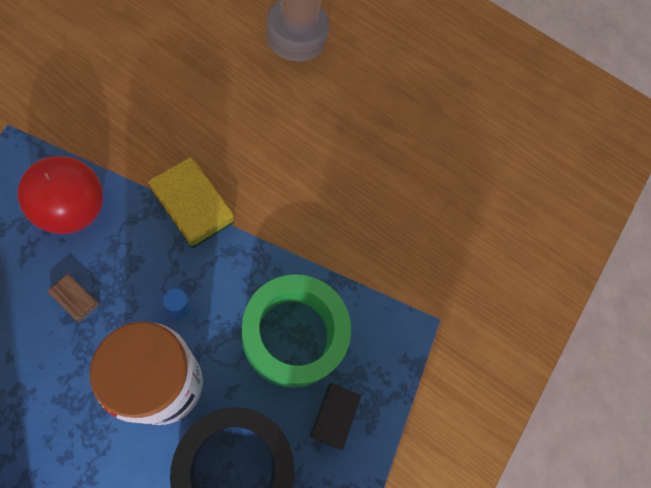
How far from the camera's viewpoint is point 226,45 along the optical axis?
0.676m

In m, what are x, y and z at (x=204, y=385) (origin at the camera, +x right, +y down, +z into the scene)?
(-0.125, 0.147, 0.525)

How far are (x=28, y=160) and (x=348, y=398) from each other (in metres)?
0.449

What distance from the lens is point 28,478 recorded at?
0.472 metres

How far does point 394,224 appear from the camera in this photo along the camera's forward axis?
623 mm

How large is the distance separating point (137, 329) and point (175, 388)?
0.055 m

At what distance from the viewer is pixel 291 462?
18.47 inches

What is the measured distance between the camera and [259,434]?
47.3 cm

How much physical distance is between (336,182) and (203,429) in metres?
0.321

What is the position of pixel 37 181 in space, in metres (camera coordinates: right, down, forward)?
(-0.286, -0.062, 0.495)

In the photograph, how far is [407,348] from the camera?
57.2cm

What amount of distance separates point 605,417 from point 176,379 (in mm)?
1213

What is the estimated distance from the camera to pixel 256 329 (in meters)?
0.505

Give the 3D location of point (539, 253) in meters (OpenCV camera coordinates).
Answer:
(0.261, 0.012, 0.640)

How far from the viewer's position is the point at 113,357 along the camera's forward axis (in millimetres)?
386

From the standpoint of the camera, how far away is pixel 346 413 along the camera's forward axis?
20.24 inches
